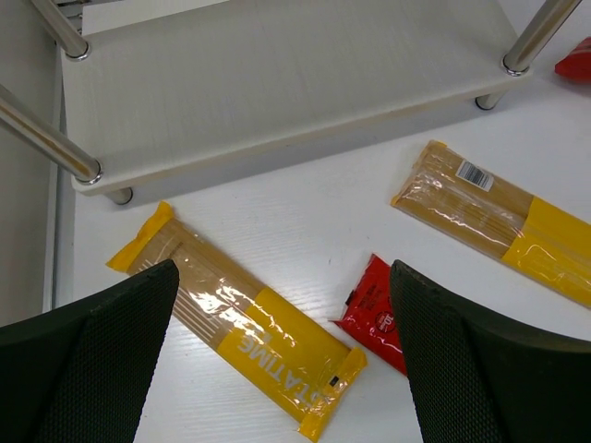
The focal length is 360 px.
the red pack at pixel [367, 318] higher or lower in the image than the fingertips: lower
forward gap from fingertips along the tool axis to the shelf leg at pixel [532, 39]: 27 cm
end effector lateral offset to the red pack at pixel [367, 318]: 8 cm to the right
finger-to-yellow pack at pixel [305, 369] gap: 23 cm
